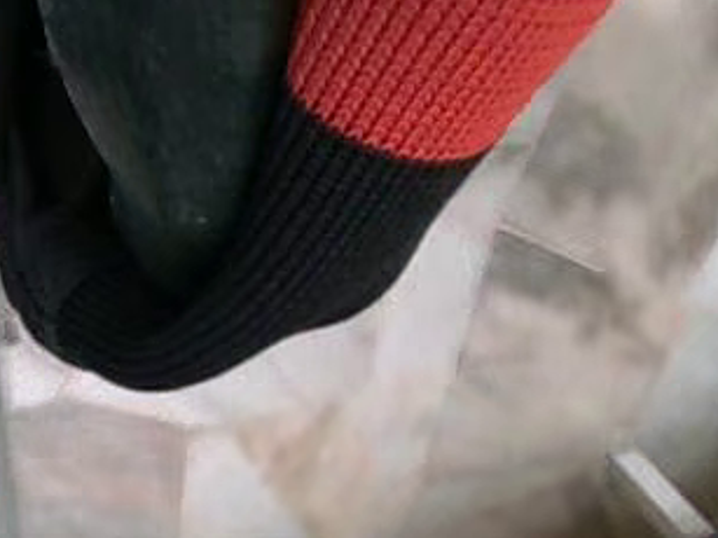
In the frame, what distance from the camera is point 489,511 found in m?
1.217

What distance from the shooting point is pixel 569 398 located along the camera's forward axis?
3.830ft

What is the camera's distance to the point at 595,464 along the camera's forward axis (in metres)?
1.252

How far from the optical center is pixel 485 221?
98.8cm

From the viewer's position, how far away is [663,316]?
1158 mm

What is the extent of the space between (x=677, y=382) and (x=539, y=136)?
0.439 m

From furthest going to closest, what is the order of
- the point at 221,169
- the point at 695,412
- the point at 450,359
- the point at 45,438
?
the point at 695,412 > the point at 450,359 > the point at 45,438 > the point at 221,169

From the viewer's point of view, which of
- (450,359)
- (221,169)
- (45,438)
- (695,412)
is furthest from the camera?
(695,412)

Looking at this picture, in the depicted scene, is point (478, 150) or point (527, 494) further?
point (527, 494)

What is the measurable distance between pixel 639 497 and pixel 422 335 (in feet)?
1.313

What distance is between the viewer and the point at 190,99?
0.066 meters

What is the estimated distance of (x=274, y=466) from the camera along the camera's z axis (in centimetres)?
103.5

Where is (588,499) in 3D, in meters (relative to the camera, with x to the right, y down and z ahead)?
(0.304, 0.308, 1.284)

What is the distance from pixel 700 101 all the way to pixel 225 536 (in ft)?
2.253

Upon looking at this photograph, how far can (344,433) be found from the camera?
1.053 metres

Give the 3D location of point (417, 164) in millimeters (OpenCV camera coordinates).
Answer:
(4, -7, 69)

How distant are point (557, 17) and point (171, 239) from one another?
33mm

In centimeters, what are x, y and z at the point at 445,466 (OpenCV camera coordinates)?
(10.3, 23.8, 114.4)

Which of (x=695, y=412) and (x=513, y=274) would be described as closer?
(x=513, y=274)

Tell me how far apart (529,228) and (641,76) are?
178 mm

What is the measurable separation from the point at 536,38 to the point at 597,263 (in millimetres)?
1035

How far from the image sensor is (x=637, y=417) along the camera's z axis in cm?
123.6

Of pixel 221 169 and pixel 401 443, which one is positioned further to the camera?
pixel 401 443
